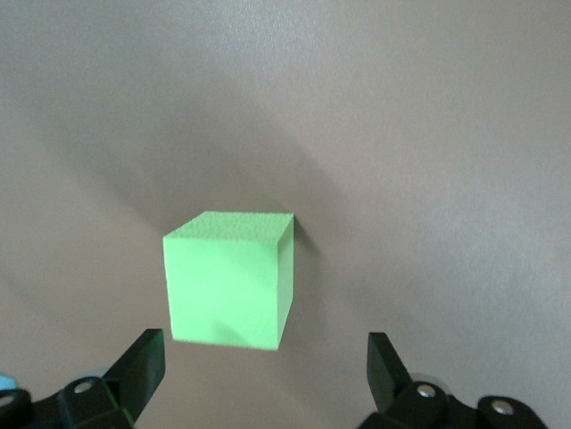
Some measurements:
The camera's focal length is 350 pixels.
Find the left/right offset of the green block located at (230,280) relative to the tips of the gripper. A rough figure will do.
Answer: Left by 2 cm
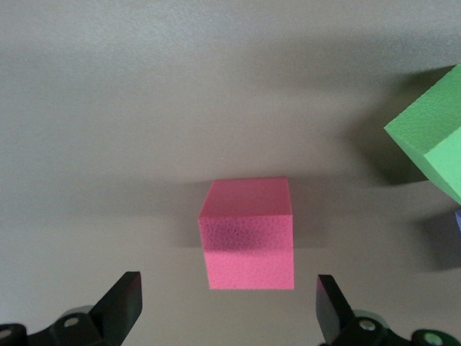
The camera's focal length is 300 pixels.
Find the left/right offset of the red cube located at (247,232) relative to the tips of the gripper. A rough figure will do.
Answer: Right by 1 cm
